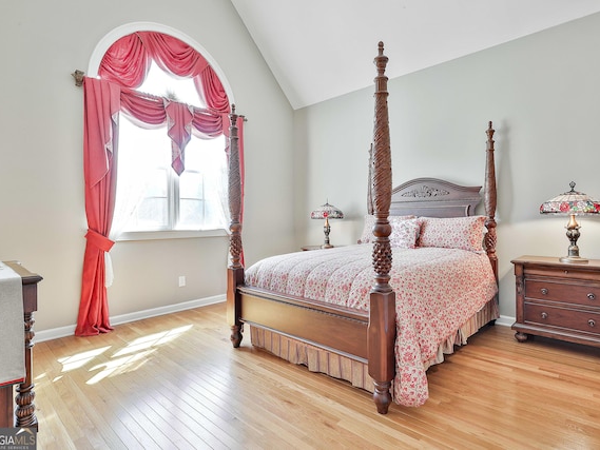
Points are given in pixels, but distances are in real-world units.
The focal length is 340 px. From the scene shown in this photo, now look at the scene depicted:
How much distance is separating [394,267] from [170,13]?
12.3 feet

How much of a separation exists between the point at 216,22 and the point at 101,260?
10.4 feet

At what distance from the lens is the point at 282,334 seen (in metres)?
2.46

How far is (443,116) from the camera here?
3759 millimetres

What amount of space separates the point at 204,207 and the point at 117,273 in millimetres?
1241

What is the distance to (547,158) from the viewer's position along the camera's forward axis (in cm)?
309

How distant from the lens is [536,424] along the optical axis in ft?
5.58

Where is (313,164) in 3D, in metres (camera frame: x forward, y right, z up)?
(5.08, 0.21, 0.90)

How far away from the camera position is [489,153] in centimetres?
325

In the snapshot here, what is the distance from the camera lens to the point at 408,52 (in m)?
3.80

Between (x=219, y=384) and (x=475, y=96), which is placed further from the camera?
(x=475, y=96)

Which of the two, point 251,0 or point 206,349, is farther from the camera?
point 251,0

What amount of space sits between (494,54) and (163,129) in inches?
141

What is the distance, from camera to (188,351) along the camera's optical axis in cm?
276

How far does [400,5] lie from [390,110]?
43.7 inches

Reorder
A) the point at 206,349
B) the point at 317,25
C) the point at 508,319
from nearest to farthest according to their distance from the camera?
1. the point at 206,349
2. the point at 508,319
3. the point at 317,25

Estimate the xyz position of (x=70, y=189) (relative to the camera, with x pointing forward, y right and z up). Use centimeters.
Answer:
(320, -214, 33)

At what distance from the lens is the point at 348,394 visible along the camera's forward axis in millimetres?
2039

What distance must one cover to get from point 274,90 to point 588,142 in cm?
381

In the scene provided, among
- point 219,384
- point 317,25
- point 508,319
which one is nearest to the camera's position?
point 219,384

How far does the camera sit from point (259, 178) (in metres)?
4.83

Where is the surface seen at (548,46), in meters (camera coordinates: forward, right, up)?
(3.08, 2.30, 1.65)

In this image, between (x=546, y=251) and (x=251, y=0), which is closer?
(x=546, y=251)
